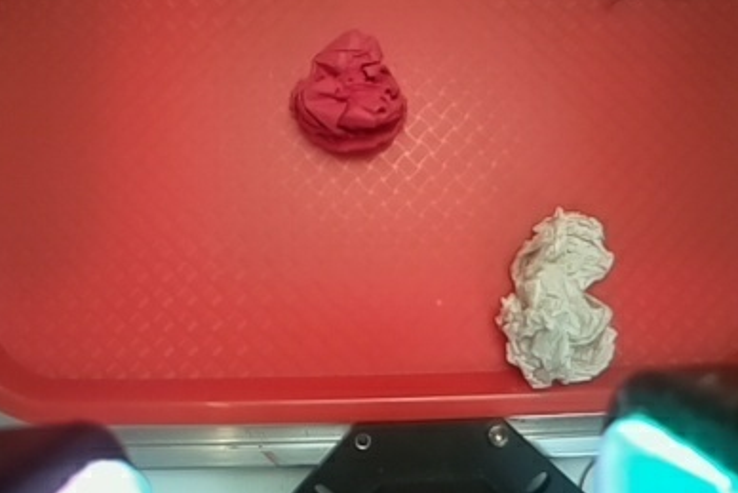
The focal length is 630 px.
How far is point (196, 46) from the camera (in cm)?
30.3
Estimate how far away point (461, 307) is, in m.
0.297
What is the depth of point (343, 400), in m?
0.279
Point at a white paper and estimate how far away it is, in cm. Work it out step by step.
Position in the image: (562, 297)
Opposite edges: (551, 216), (560, 383)
Apparent span = √((560 − 551)² + (383 − 216)²) = 167 px
Physical span ≈ 7.6 cm
Depth = focal length × physical span / apparent span = 630 × 7.6 / 167 = 28.7 cm
